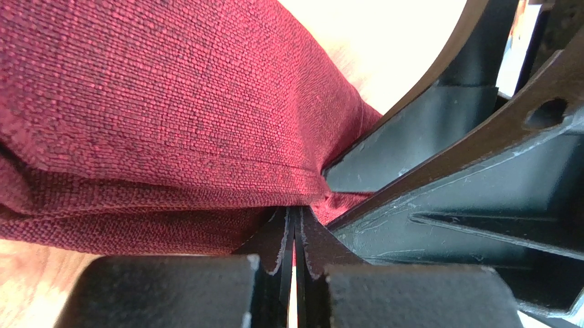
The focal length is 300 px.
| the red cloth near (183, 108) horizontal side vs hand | Left |
